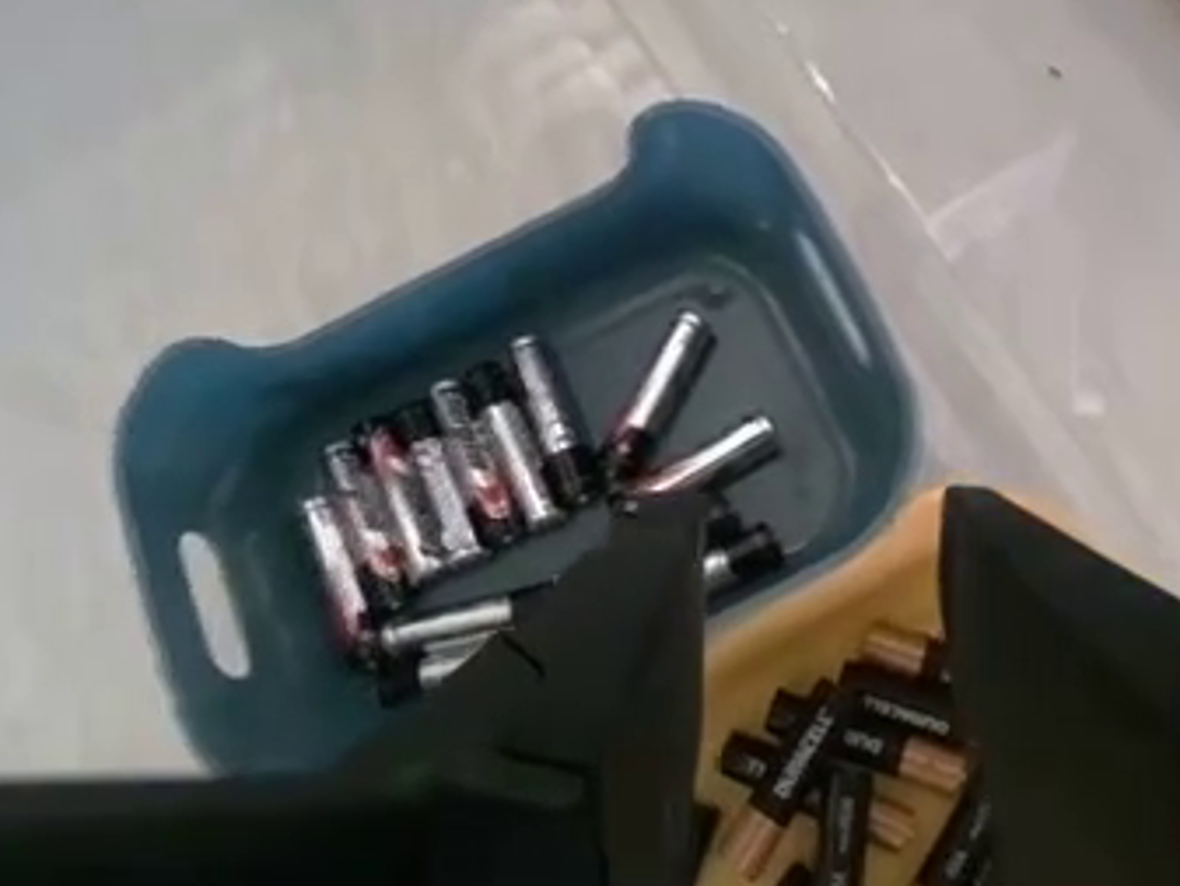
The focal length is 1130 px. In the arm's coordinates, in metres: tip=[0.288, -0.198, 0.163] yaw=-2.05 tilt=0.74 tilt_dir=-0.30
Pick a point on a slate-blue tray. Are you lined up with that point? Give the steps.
Slate-blue tray: at (232, 435)
Where the gripper would land if lowered vertically: (872, 690)
Gap right in the image ≈ -0.147 m
Gap up in the image ≈ 0.057 m
Image right, in the arm's axes = (cos(yaw), sin(yaw)) = (cos(-2.05), sin(-2.05)) = (-0.461, -0.887)
Image up, in the arm's axes = (-sin(yaw), cos(yaw)) = (0.887, -0.461)
Move = gap right · image right + gap up · image up = -0.147 · (-0.461, -0.887) + 0.057 · (0.887, -0.461) = (0.118, 0.104) m
New position = tip + move = (0.288, -0.198) + (0.118, 0.104) = (0.406, -0.094) m
Length of the move = √(0.118² + 0.104²) = 0.157 m
Lined up (within 0.02 m)? 0.157 ≥ 0.02, so no
